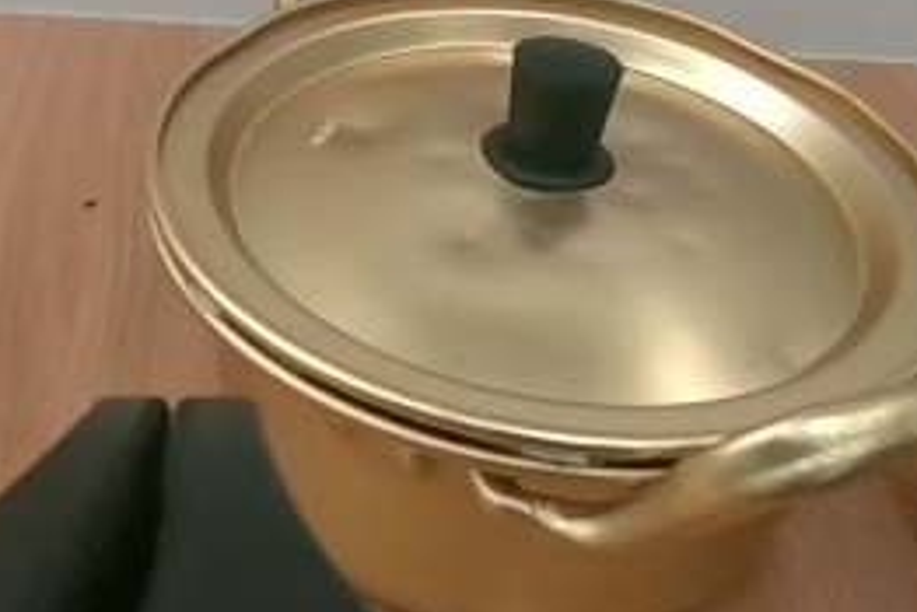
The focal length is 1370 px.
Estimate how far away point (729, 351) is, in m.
0.245
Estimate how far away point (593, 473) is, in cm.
21.8
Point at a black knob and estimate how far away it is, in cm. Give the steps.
Location: (551, 113)
Endpoints: (544, 191), (557, 38)
Size in the image = √((557 − 544)² + (191 − 38)²) = 154 px
Real size ≈ 3.2 cm
Distance = focal length × real size / size in the image = 1370 × 3.2 / 154 = 28.5 cm
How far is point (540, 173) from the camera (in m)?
0.276
